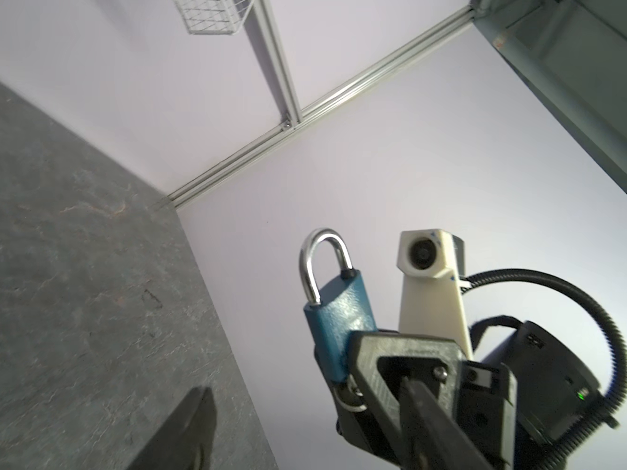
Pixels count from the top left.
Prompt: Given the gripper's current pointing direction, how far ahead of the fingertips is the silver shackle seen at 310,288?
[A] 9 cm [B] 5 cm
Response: [B]

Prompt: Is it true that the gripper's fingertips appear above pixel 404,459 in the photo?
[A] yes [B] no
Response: [A]

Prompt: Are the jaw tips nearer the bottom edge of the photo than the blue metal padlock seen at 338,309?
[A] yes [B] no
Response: [A]

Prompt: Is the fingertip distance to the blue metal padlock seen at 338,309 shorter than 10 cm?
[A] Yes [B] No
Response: [A]

